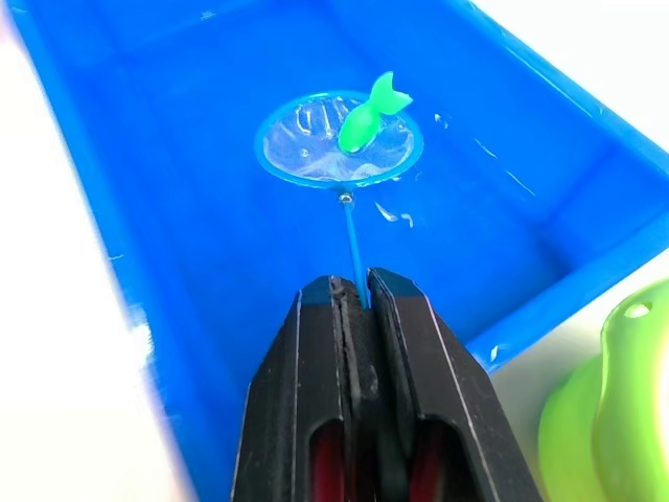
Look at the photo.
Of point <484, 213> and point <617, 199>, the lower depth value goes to point <617, 199>.
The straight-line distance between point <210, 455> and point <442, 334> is 0.065 m.
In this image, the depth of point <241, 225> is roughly 0.208 m.
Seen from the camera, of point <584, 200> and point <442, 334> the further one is point <584, 200>.
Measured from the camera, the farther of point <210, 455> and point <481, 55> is point <481, 55>.
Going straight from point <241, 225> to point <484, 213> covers 0.125 m.
